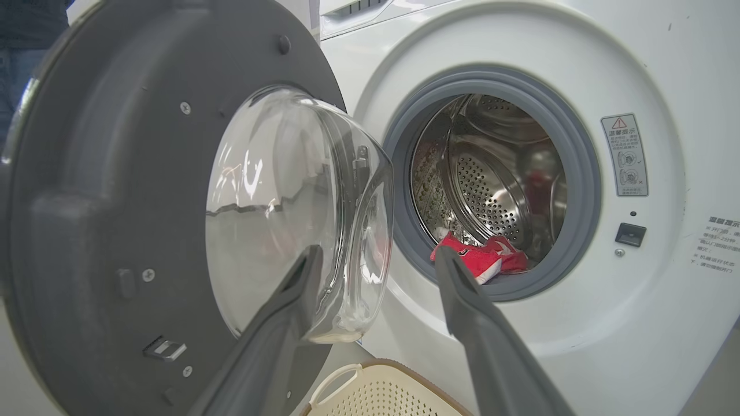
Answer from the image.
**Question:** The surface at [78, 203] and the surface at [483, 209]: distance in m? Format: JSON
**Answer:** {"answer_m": 0.800}

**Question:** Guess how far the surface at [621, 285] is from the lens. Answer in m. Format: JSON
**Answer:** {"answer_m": 0.297}

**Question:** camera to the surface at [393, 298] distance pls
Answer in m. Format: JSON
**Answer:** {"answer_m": 0.563}

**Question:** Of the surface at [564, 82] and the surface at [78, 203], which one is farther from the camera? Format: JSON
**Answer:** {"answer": "surface at [564, 82]"}

